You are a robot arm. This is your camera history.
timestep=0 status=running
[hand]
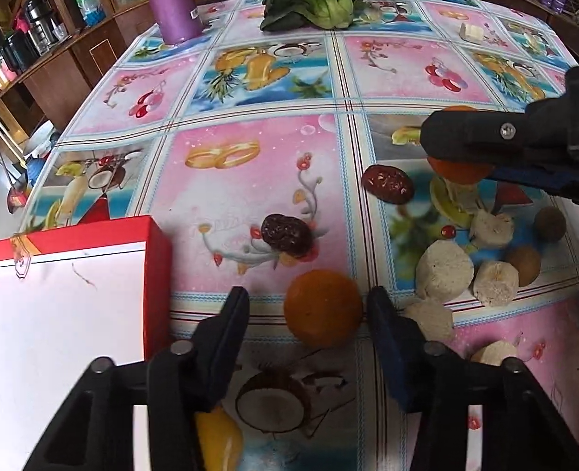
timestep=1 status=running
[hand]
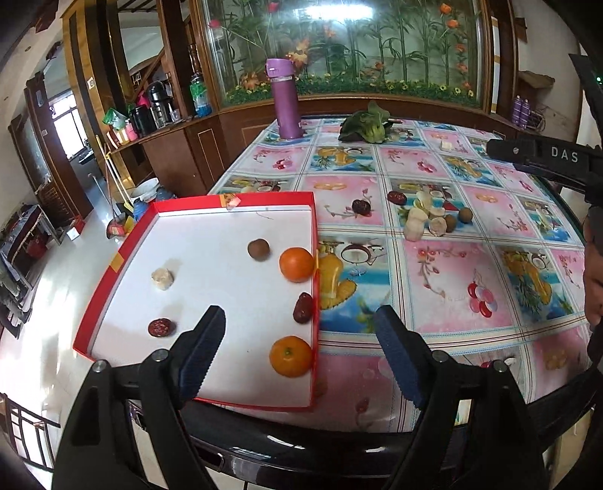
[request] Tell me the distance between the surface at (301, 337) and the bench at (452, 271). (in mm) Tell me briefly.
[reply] Just about 182 mm.
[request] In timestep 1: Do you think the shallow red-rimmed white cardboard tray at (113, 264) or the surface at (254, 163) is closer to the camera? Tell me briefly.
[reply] The closer one is the shallow red-rimmed white cardboard tray at (113, 264).
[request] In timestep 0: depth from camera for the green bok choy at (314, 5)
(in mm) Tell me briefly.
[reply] Looks like 239 mm.
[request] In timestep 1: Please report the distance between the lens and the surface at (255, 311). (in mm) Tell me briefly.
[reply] It's about 211 mm away.
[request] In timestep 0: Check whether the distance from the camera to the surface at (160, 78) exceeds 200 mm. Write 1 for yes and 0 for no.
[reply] 1
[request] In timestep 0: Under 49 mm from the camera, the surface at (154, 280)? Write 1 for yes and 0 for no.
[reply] 0
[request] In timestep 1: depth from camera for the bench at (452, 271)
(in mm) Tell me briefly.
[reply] It's about 220 mm away.
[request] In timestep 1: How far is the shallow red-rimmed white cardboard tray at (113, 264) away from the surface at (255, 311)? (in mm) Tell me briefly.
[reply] It's about 207 mm.
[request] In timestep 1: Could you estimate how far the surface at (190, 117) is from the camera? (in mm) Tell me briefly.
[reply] Roughly 1256 mm.
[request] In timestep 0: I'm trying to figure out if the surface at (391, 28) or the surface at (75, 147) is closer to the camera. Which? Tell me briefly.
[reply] Pretty sure it's the surface at (75, 147).
